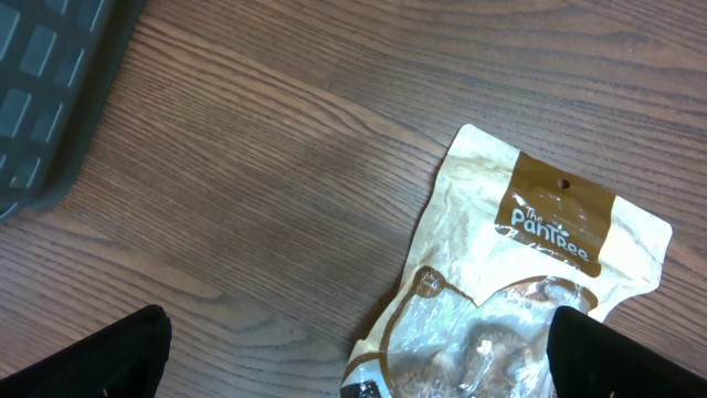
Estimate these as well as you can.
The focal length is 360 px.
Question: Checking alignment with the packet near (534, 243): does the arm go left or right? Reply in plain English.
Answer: I'd say right.

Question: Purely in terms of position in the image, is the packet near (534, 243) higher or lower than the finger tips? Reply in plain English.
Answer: In the image, the packet near (534, 243) appears higher than the finger tips.

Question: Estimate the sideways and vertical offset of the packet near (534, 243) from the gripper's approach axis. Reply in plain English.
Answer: You'd move 11.1 cm right and 4.9 cm down.

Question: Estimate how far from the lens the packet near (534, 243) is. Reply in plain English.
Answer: The packet near (534, 243) sits about 22.0 cm away.

